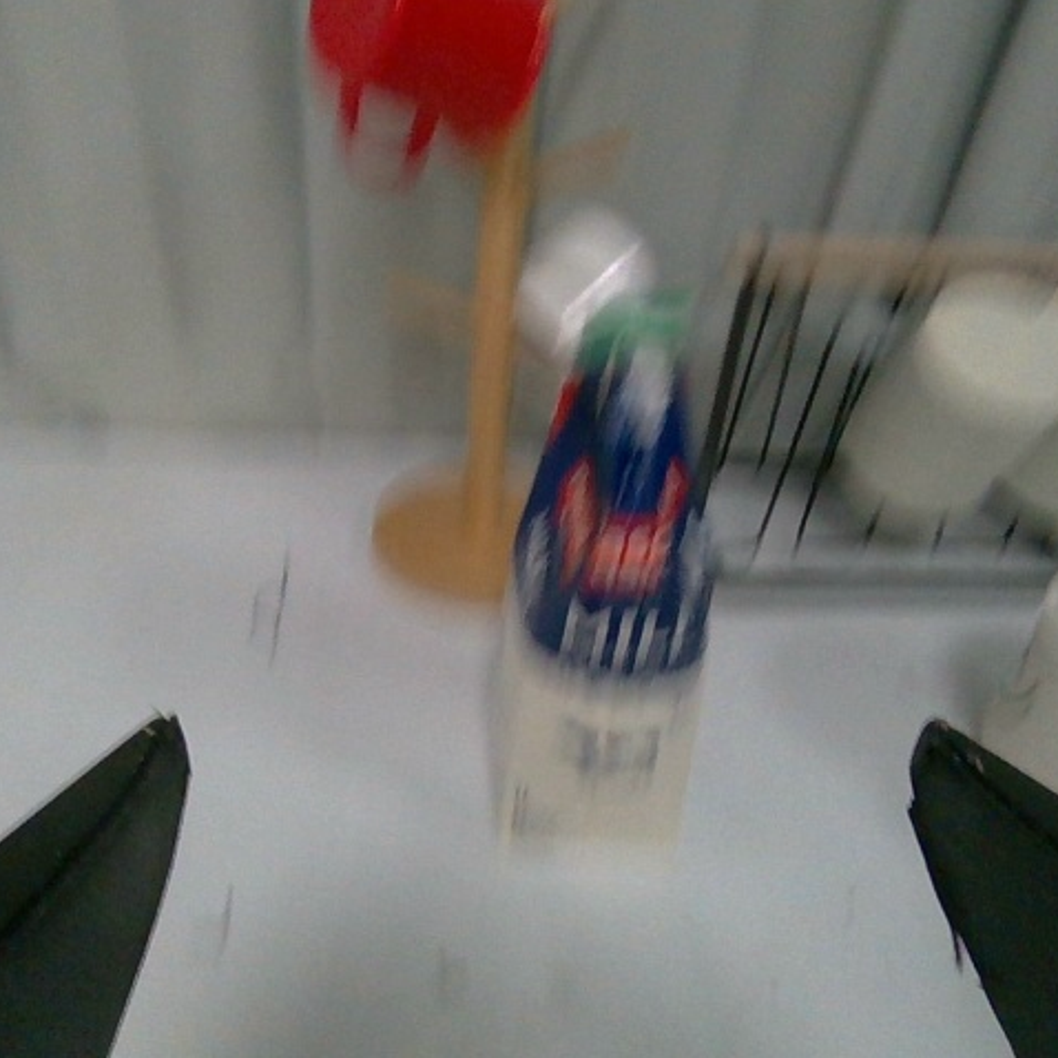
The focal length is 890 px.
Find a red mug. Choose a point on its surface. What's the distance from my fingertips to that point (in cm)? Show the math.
Where the fingertips would meet: at (529, 727), depth ≈ 10.2 cm
Red mug: at (430, 49), depth ≈ 31.5 cm
Forward = object depth - fingertip depth = 31.5 - 10.2 = 21.3 cm
Right of the fingertips ≈ -1.7 cm
Down from the fingertips ≈ -19.7 cm
Total distance = √(forward² + right² + down²) = √(21.3² + (-1.7)² + (-19.7)²) = 29.1 cm
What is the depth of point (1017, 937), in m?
0.083
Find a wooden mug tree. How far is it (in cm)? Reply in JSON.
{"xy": [496, 328], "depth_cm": 42.8}
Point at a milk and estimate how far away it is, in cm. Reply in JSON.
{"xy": [609, 550], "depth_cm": 25.0}
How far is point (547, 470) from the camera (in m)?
0.327
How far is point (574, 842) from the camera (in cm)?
35.6
